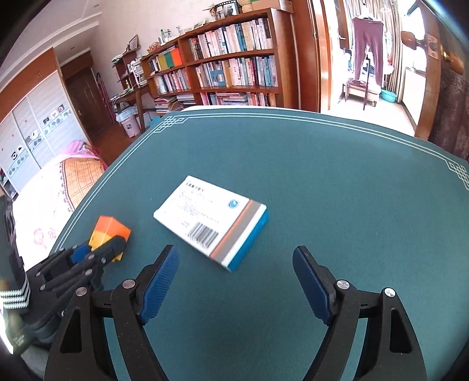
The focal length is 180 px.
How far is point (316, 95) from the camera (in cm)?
93.4
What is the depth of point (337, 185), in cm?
17.5
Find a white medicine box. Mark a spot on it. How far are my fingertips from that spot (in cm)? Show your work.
Where the fingertips would meet: at (236, 248), depth ≈ 12.9 cm
White medicine box: at (211, 218), depth ≈ 15.8 cm
Forward = object depth - fingertip depth = 15.8 - 12.9 = 2.9 cm
Right of the fingertips ≈ -2.2 cm
Down from the fingertips ≈ -1.8 cm
Straight-line distance = √(forward² + right² + down²) = √(2.9² + (-2.2)² + (-1.8)²) = 4.1 cm
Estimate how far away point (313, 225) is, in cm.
15.5
